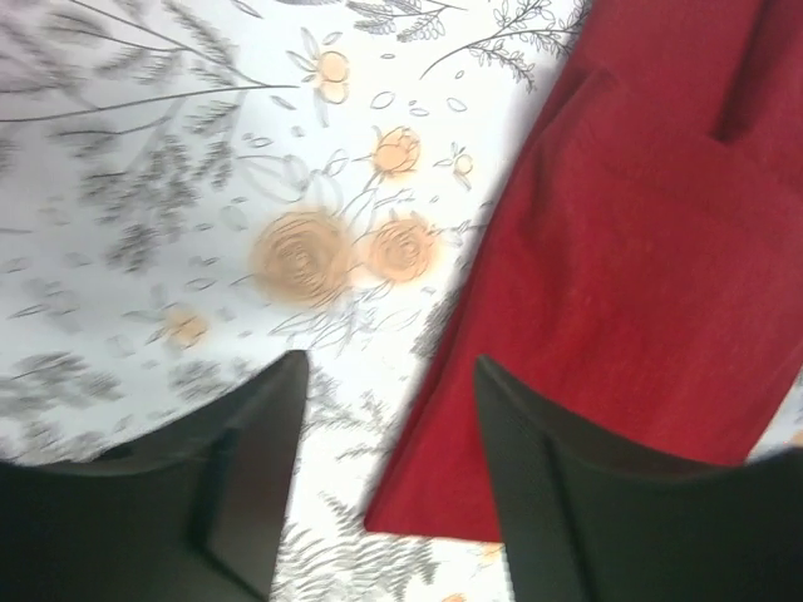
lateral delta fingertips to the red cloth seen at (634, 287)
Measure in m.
Right 0.120 m
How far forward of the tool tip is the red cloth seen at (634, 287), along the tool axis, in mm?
80 mm
